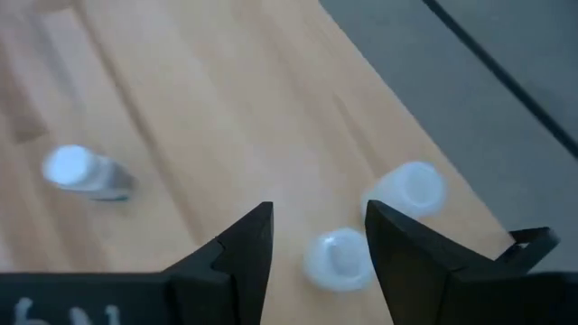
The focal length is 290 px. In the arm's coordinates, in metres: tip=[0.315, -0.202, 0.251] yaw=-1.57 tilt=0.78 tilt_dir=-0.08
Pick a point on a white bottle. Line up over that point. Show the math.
White bottle: at (410, 189)
Where the gripper would land: (295, 252)
Offset right in the image ≈ 0.062 m
Offset up in the image ≈ 0.029 m
Image right, in the arm's axes = (cos(yaw), sin(yaw)) = (cos(-1.57), sin(-1.57)) = (0.001, -1.000)
Image up, in the arm's axes = (-sin(yaw), cos(yaw)) = (1.000, 0.001)
Move = offset right · image right + offset up · image up = 0.062 · (0.001, -1.000) + 0.029 · (1.000, 0.001) = (0.029, -0.062) m
Goal = tip + move = (0.315, -0.202) + (0.029, -0.062) = (0.344, -0.264) m
Distance to move = √(0.029² + (-0.062)²) = 0.068 m
Lined up before the move (within 0.02 m)? 0.068 ≥ 0.02, so no
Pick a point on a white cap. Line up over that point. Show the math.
White cap: at (69, 166)
Where the gripper would land: (295, 252)
Offset right in the image ≈ -0.210 m
Offset up in the image ≈ 0.083 m
Image right, in the arm's axes = (cos(yaw), sin(yaw)) = (cos(-1.57), sin(-1.57)) = (0.001, -1.000)
Image up, in the arm's axes = (-sin(yaw), cos(yaw)) = (1.000, 0.001)
Move = offset right · image right + offset up · image up = -0.210 · (0.001, -1.000) + 0.083 · (1.000, 0.001) = (0.083, 0.210) m
Goal = tip + move = (0.315, -0.202) + (0.083, 0.210) = (0.398, 0.008) m
Distance to move = √(0.083² + 0.210²) = 0.226 m
Lined up before the move (within 0.02 m)? 0.226 ≥ 0.02, so no
